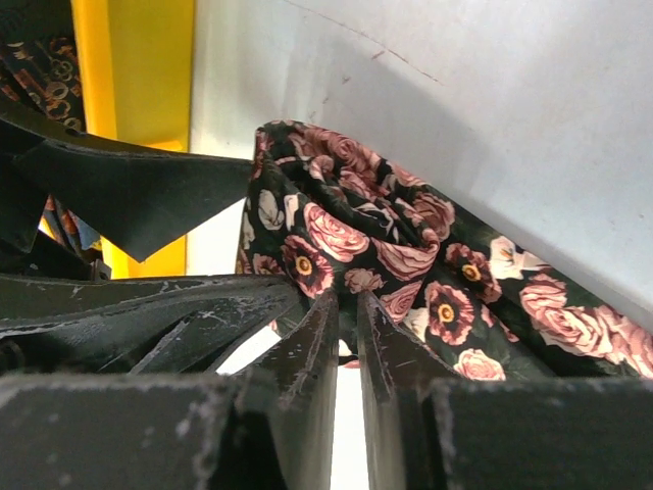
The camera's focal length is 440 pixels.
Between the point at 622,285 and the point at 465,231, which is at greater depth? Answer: the point at 465,231
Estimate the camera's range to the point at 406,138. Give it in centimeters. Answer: approx. 16.3 cm
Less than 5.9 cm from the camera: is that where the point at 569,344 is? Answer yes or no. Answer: no
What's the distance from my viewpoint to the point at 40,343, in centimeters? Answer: approx. 13.2 cm
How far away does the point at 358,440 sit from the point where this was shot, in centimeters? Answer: approx. 24.9 cm
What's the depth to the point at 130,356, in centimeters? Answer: approx. 14.8 cm
